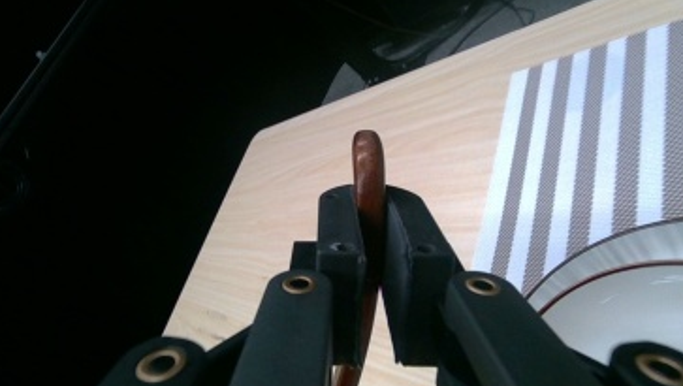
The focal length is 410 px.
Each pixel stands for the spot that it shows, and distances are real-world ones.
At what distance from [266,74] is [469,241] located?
4.185ft

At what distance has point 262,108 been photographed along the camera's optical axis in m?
1.427

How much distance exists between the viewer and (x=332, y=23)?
151.0 cm

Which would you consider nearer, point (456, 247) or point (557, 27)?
point (456, 247)

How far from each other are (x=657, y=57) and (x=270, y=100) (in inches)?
50.72

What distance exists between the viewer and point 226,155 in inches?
52.32

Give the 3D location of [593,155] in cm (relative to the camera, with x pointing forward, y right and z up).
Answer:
(26.7, 16.1, 2.4)

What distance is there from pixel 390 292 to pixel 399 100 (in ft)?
1.281

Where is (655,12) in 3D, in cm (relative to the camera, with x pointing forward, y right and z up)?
(28.6, 21.5, 12.4)

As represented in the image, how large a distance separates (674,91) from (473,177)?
0.434 feet

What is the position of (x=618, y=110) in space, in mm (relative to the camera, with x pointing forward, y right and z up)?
(270, 179, 54)

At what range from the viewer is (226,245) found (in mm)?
596

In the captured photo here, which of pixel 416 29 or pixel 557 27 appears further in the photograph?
pixel 416 29

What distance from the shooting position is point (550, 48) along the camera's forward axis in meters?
0.337

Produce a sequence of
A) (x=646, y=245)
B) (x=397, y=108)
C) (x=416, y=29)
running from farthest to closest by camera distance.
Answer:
(x=416, y=29)
(x=397, y=108)
(x=646, y=245)

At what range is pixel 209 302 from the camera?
21.66 inches

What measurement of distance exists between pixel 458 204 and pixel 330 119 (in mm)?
273

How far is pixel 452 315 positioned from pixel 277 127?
63.1 centimetres

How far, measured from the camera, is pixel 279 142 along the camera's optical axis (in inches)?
25.11

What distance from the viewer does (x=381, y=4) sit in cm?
150.3

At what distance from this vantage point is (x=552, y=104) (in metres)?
0.309

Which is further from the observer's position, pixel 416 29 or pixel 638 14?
pixel 416 29

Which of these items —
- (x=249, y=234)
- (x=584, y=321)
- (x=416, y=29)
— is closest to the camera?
(x=584, y=321)
